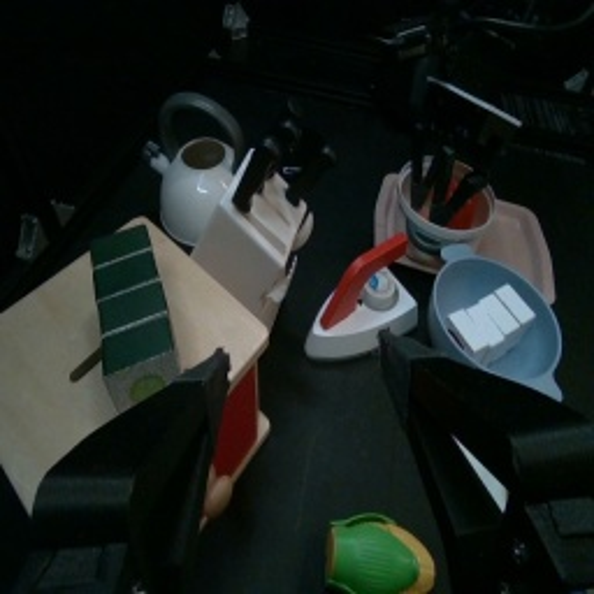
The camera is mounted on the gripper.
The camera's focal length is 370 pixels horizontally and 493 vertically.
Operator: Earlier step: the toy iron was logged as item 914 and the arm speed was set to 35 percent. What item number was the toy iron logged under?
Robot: Item 914
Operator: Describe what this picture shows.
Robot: A robot gripper hangs over a dark surface holding toy household items, including a kettle, a knife block, an iron, a blue bowl with white blocks in it, and a wooden box with a green-topped block on it.
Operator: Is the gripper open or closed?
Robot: It is open.
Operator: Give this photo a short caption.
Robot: Gripper above toy kitchen items
Operator: Is the surface at <321, 242> nearer the camera than the knife block located at <256, 221>, or is it the reverse?
Robot: The closer one is the knife block located at <256, 221>.
Operator: Am I right that the point located at <93, 397> is closer to the camera than the surface at <209, 177>, or not?
Robot: yes
